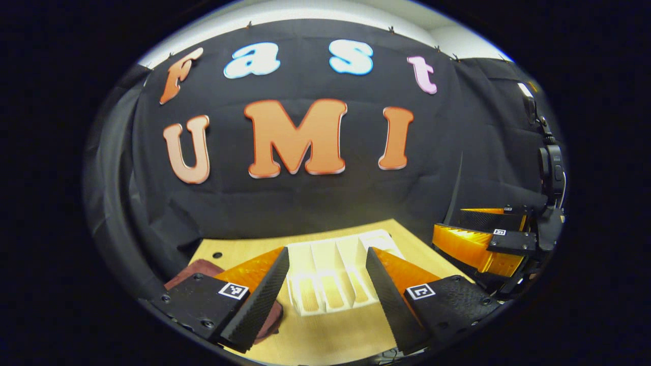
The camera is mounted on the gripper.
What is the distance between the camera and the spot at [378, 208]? around 82.0 centimetres
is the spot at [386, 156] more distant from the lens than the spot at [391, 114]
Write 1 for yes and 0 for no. 1
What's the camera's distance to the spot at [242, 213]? around 67.5 centimetres
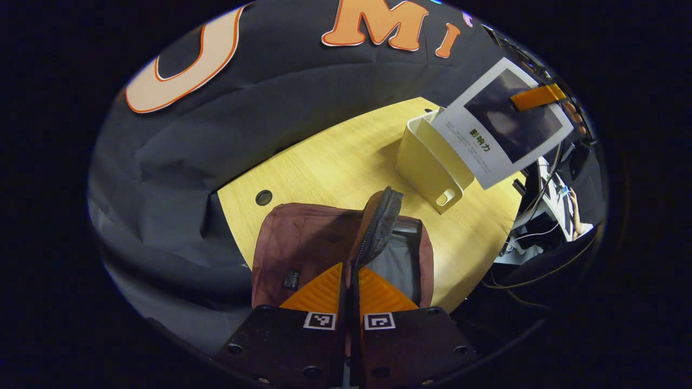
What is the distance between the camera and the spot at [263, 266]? around 33.5 centimetres
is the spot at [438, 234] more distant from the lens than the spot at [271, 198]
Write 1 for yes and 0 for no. 0
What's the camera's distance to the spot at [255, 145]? around 45.2 centimetres
